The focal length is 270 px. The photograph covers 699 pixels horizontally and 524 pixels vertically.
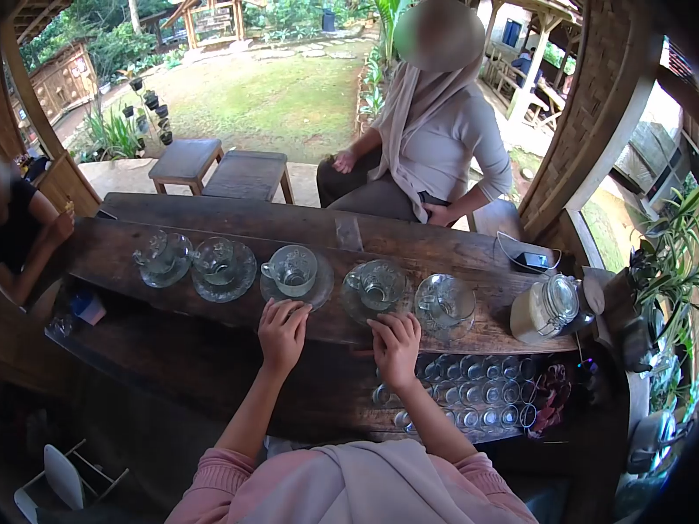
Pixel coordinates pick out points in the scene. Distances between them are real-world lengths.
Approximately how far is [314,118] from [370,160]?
2.593m

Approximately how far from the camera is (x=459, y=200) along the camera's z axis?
0.818m

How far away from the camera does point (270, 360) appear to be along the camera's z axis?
41.7 cm

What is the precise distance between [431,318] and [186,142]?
4.703ft

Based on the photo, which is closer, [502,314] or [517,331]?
[517,331]

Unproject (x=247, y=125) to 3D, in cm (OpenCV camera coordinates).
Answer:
(-127.3, -175.0, 293.2)

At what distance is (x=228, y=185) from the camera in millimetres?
991

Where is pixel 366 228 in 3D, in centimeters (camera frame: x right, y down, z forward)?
(5.2, -10.1, 80.0)

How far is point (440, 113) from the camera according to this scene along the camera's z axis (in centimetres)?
62.6

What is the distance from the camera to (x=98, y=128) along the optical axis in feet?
7.416

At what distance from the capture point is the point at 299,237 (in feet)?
2.450

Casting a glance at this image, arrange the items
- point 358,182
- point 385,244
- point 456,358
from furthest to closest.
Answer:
point 358,182, point 385,244, point 456,358

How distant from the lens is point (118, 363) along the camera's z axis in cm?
47.3

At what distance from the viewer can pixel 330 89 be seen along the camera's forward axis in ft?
11.982

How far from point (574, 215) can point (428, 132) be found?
77.3cm

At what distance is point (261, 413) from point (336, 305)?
0.247 metres

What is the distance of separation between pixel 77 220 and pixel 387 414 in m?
1.064

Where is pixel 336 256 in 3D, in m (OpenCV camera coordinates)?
(-0.027, -0.011, 0.562)

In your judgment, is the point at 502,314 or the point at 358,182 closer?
the point at 502,314

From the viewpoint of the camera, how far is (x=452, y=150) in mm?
711

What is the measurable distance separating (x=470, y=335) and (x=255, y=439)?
0.460 m

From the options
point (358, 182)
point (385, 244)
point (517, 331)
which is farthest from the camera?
point (358, 182)
